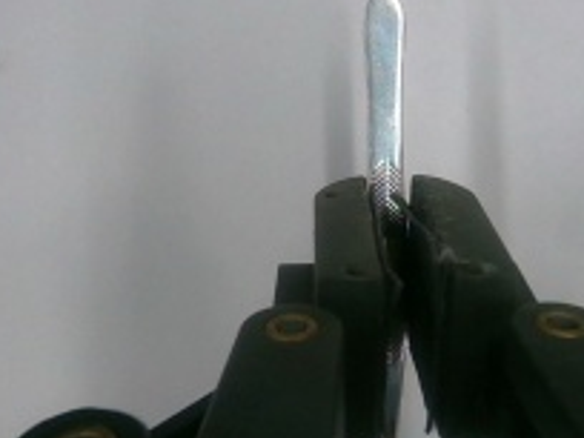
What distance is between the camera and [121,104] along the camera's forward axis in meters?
0.157

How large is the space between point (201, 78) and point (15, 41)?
5.1 centimetres

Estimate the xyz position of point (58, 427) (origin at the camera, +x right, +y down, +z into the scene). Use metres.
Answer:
(-0.023, 0.020, 0.062)

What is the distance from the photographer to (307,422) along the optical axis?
5.7 centimetres

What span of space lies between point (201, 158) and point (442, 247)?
8.1 centimetres

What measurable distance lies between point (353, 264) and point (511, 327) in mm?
22

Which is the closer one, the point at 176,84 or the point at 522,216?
the point at 522,216

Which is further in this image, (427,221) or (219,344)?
(219,344)

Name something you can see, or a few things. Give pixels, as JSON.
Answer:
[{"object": "thin silver file", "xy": [385, 87]}]

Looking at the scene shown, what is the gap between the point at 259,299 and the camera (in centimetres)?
14.1

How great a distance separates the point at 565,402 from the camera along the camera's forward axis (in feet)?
0.188

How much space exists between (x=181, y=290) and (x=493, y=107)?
8.3 centimetres

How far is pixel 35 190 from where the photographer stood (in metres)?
0.156

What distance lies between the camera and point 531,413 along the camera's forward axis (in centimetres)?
6.4

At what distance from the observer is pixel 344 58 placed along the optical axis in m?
0.150

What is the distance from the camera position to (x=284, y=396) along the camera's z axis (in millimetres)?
61

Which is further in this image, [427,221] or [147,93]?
[147,93]

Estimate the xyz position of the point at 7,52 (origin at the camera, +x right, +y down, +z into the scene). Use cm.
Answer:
(-7.2, -4.2, 16.6)
